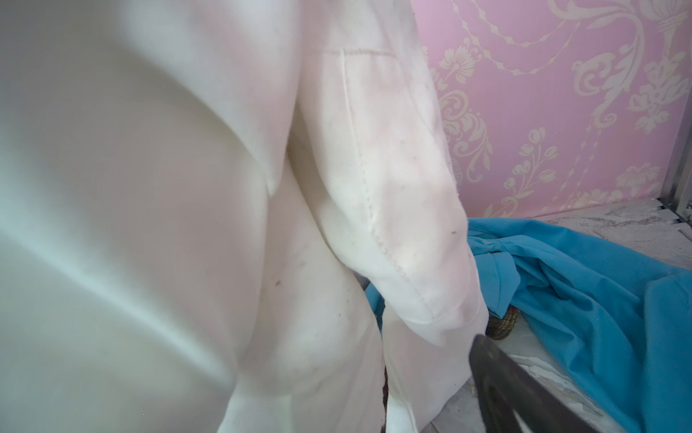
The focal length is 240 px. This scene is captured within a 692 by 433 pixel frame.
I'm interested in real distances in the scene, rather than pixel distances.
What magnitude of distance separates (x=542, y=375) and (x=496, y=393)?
28.3 centimetres

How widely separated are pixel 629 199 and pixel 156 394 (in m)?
0.620

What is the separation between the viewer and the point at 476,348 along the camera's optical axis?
90 millimetres

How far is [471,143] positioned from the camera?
40.1 cm

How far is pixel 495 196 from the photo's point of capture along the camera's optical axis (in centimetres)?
44.7

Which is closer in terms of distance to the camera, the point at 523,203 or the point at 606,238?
the point at 606,238

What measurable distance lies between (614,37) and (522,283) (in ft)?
0.996

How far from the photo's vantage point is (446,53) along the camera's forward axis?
338 millimetres

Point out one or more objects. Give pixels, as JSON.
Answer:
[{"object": "cloth", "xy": [187, 188]}]

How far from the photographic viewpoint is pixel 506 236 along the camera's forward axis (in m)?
0.346

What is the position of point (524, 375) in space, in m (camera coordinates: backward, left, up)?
(-0.071, -0.052, -0.045)

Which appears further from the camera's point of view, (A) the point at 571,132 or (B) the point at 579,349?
(A) the point at 571,132

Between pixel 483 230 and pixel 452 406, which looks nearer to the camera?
pixel 452 406

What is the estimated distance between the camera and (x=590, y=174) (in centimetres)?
39.2

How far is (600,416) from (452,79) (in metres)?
0.392

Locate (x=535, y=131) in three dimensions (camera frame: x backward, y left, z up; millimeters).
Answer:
(-370, -286, 114)

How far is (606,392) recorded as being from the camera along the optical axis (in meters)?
0.233

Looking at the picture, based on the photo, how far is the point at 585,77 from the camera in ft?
1.053
